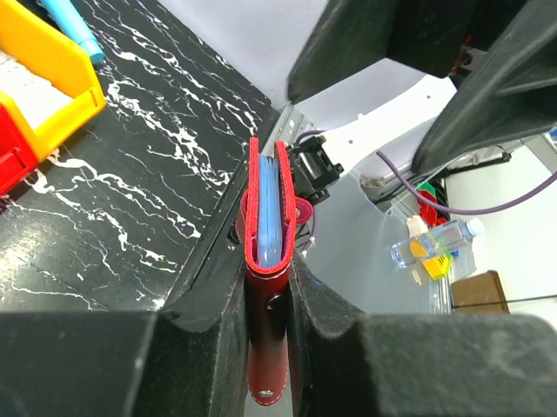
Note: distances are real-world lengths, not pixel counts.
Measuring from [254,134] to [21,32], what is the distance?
1.182ft

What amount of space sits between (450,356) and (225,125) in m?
0.590

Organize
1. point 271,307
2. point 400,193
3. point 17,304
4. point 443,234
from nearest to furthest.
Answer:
1. point 271,307
2. point 17,304
3. point 443,234
4. point 400,193

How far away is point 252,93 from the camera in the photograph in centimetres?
68.3

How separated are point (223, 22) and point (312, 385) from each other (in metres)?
0.705

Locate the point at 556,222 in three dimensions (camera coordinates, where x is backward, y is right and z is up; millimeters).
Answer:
(-2208, 1865, -75)

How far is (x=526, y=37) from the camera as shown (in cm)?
10.8

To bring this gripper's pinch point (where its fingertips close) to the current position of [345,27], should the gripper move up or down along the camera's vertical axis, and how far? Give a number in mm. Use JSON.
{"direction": "up", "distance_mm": 101}

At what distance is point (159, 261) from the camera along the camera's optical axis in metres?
0.407

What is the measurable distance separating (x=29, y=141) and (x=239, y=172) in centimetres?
29.7

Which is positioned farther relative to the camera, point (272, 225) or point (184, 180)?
point (184, 180)

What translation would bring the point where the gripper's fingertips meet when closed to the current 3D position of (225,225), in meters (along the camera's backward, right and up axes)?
(-0.348, -0.066, -0.002)

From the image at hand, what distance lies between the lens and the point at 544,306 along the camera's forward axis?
79.32 inches

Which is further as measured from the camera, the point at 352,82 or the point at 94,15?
the point at 352,82

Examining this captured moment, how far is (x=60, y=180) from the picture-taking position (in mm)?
377

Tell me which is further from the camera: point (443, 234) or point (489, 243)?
point (489, 243)

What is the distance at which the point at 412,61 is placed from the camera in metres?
0.184

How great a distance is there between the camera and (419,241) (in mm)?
719

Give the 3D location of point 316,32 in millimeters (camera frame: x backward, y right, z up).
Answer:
(-146, 19, 77)

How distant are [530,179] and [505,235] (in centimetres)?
51.1

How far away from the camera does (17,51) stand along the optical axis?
38.2 cm

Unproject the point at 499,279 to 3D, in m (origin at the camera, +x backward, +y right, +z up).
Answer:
(-2.282, 1.542, -0.461)

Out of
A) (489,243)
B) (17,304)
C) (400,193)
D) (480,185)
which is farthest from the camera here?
(480,185)

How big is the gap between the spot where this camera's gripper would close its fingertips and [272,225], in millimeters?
42

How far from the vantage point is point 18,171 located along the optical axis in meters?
0.321

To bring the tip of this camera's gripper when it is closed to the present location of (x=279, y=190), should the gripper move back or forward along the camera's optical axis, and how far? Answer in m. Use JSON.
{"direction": "back", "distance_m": 0.023}

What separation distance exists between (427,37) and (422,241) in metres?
0.609
